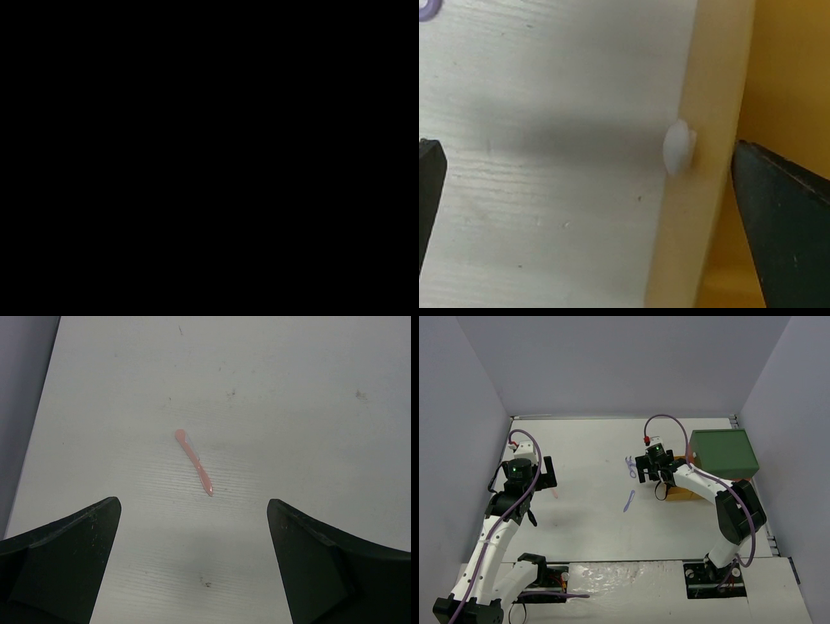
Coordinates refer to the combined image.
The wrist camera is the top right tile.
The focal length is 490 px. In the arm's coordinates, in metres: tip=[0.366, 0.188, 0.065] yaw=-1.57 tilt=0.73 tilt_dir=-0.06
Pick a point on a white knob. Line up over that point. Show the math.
White knob: at (678, 145)
Where the gripper would land: (581, 114)
Error right in the image ≈ 0.035 m
Error up in the image ≈ -0.006 m
Image right, in the arm's axes = (cos(yaw), sin(yaw)) = (cos(-1.57), sin(-1.57)) = (0.001, -1.000)
Image up, in the arm's axes = (-sin(yaw), cos(yaw)) = (1.000, 0.001)
Move = error right × image right + error up × image up = 0.035 × (0.001, -1.000) + (-0.006) × (1.000, 0.001) = (-0.006, -0.035) m
Goal = tip + move = (0.366, 0.188) + (-0.006, -0.035) = (0.360, 0.153) m
Length of the move = √((-0.006)² + (-0.035)²) = 0.036 m
Lined up before the move (within 0.02 m)? 0.036 ≥ 0.02, so no
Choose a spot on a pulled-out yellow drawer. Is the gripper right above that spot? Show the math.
Pulled-out yellow drawer: at (706, 74)
Where the gripper would land: (581, 114)
Error right in the image ≈ 0.045 m
Error up in the image ≈ 0.020 m
Image right, in the arm's axes = (cos(yaw), sin(yaw)) = (cos(-1.57), sin(-1.57)) = (0.001, -1.000)
Image up, in the arm's axes = (-sin(yaw), cos(yaw)) = (1.000, 0.001)
Move = error right × image right + error up × image up = 0.045 × (0.001, -1.000) + 0.020 × (1.000, 0.001) = (0.020, -0.045) m
Goal = tip + move = (0.366, 0.188) + (0.020, -0.045) = (0.386, 0.143) m
Length of the move = √(0.020² + (-0.045)²) = 0.049 m
Lined up (within 0.02 m)? 0.049 ≥ 0.02, so no
